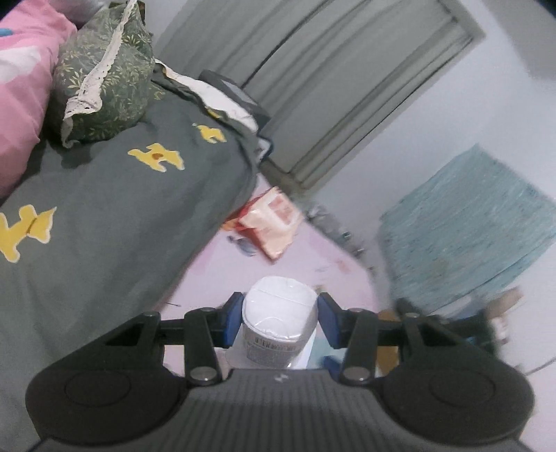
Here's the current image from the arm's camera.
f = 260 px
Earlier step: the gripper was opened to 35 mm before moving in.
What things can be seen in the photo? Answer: A black gripper holding a white rounded object, a dark grey cloth with yellow shapes, cushions, a grey curtain, a red and white packet and some blurry clutter.
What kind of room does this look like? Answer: A bedroom
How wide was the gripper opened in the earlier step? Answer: 35 mm
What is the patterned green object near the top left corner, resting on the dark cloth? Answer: Cushion
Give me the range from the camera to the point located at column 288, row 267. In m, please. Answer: Somewhere near 0.54 m.
